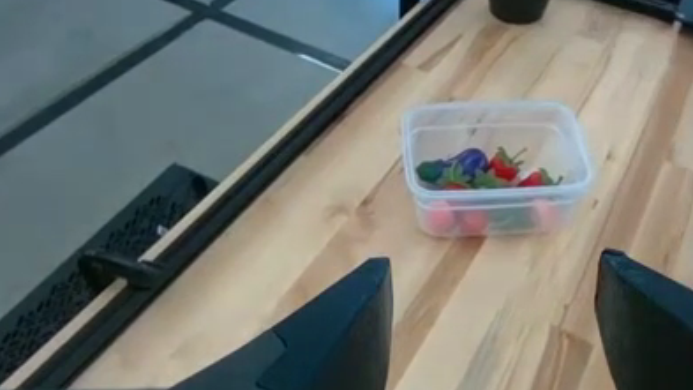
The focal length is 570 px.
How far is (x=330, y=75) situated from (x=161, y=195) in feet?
4.039

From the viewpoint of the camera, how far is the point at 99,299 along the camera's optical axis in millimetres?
530

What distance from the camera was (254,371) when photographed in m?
0.066

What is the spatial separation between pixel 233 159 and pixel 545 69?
4.092 feet

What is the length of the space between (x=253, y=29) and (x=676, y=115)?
74.55 inches

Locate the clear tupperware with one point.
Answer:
(496, 166)

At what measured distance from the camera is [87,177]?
180.9 centimetres

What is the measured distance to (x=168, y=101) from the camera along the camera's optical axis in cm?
202.7

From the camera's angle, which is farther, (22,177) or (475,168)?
(22,177)

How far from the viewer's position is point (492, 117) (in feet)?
1.869

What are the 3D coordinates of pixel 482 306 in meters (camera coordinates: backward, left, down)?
(-0.511, -0.125, 0.101)

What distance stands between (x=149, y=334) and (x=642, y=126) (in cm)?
58.1

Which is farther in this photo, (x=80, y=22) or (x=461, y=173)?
(x=80, y=22)

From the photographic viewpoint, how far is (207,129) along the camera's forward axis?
6.298 feet

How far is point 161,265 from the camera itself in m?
0.548

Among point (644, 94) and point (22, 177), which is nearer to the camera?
point (644, 94)

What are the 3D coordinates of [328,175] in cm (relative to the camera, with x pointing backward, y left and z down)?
(-62.8, 1.6, -2.1)

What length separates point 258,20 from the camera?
7.714 feet
